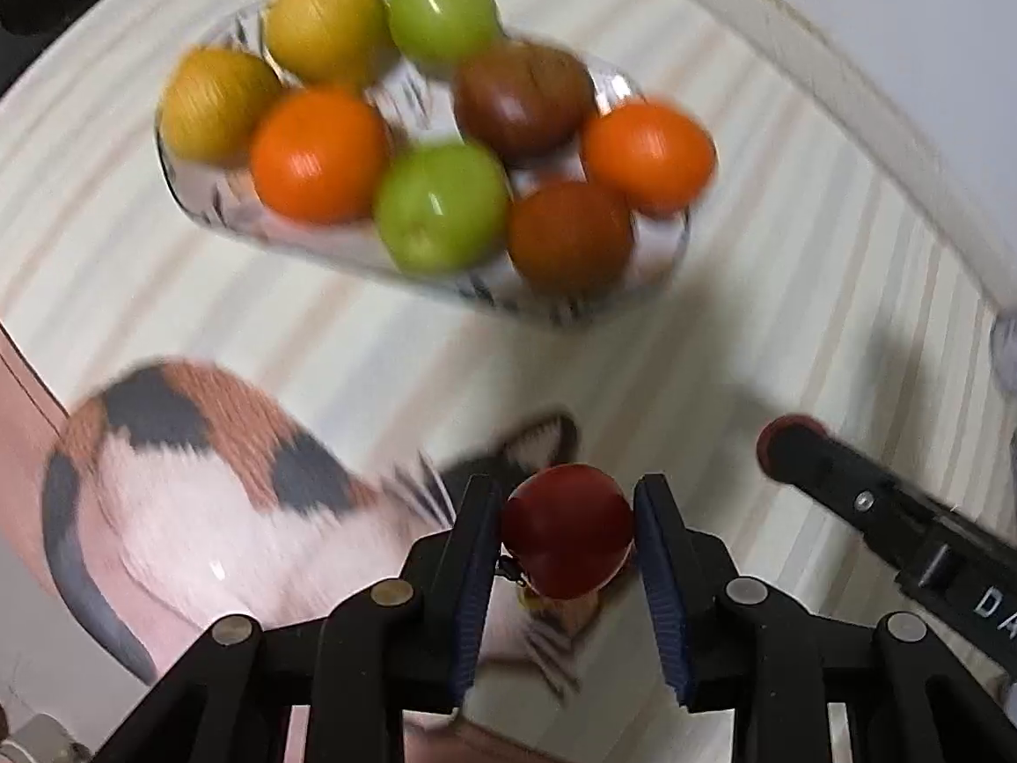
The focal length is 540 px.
Which is farther away in this picture, the patterned oval plate or the dark reddish apple at <567, 522>? Tell me briefly.
Answer:
The patterned oval plate is more distant.
please estimate depth for the orange fruit at <322, 145>
(in m) Tell me briefly.
Answer:
Somewhere near 0.188 m.
Give an estimate of the distance between the orange fruit at <322, 145> and the dark reddish apple at <567, 522>. (in m) Tell me briefly.
Answer:
About 0.168 m, straight-line.
Is the dark reddish apple at <567, 522> more than 0.06 m wide, edge to edge? True or false?
Answer:
False
